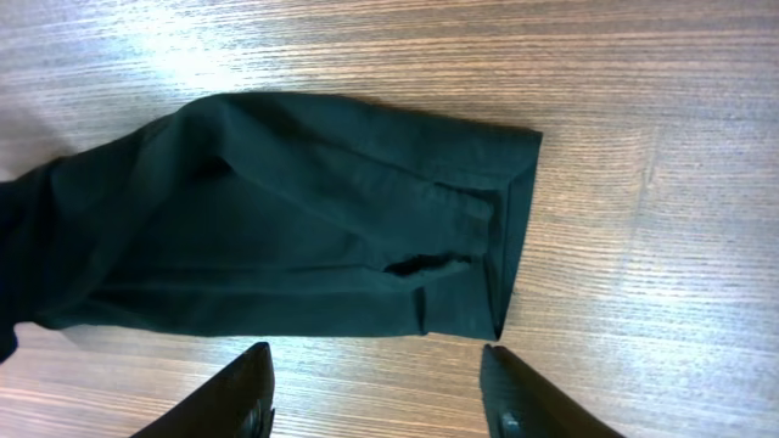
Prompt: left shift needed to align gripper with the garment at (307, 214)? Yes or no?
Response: Yes

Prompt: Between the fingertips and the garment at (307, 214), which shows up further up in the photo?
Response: The garment at (307, 214)

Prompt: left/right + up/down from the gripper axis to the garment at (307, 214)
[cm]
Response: 4.7 cm to the left; 2.5 cm down

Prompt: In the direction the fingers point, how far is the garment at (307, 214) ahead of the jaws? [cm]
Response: 14.2 cm

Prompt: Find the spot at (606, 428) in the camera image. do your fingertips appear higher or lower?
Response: Higher

